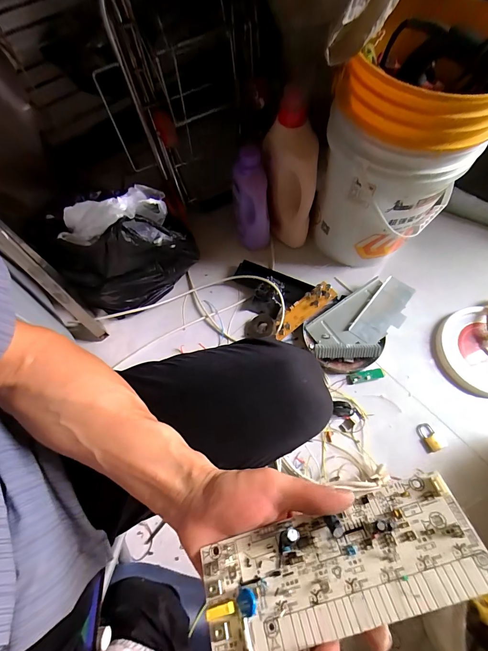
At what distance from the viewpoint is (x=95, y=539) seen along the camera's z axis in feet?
1.096

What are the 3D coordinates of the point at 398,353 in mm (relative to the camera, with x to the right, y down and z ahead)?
(386, 71, 776)

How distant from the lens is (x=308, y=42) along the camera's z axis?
60.5 centimetres

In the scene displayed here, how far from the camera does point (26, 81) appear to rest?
0.660 metres

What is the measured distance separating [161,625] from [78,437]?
40.8 cm

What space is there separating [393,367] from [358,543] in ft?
2.075

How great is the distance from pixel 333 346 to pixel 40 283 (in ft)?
2.201

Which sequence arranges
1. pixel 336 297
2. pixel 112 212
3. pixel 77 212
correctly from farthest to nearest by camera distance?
pixel 336 297
pixel 77 212
pixel 112 212

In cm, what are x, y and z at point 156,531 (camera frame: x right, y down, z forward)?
(-18.0, 42.4, 64.1)

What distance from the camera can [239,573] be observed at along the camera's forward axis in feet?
0.748

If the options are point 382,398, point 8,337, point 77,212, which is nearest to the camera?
point 8,337

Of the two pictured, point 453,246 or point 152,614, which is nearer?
point 152,614

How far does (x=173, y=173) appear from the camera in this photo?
0.815m

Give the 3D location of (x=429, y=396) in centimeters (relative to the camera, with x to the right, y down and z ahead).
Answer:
(45.3, 17.2, 75.7)

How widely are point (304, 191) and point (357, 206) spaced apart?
0.479 feet

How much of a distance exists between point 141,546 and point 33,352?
53.4 cm

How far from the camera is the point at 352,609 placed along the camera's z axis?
0.660 feet

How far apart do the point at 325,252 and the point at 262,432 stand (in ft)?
2.175

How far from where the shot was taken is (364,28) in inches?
18.74

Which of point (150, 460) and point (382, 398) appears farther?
point (382, 398)

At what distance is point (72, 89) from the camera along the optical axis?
0.704 metres

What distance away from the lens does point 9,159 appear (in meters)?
0.711

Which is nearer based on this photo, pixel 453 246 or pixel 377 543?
pixel 377 543
